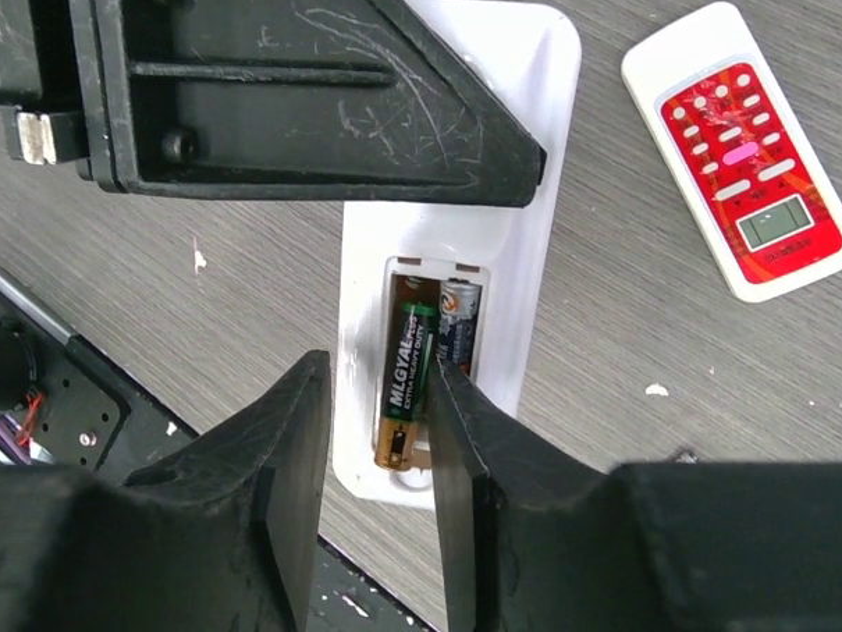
- How far forward is the white remote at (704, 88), measured from the fingertips along where the gripper points?
- 0.166 meters
- How far the fingers are from the battery at (414, 333)?
- 0.013 meters
- Which way to the white remote from the tool tip, left or right?
- Right
